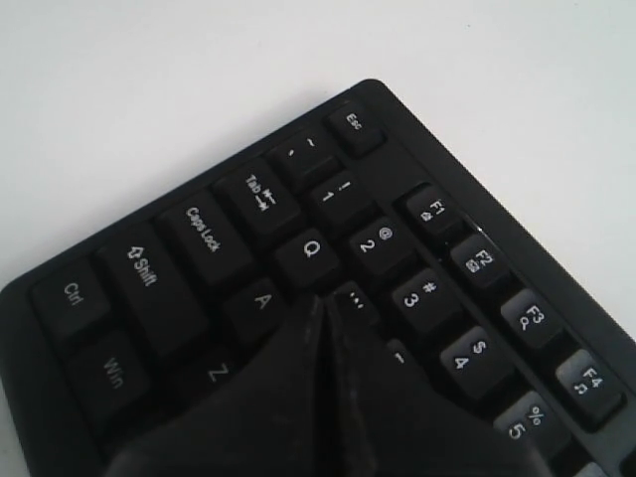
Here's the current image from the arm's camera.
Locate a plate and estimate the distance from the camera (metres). The camera can't see the plate from here.
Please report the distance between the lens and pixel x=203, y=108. roughly 0.179 m
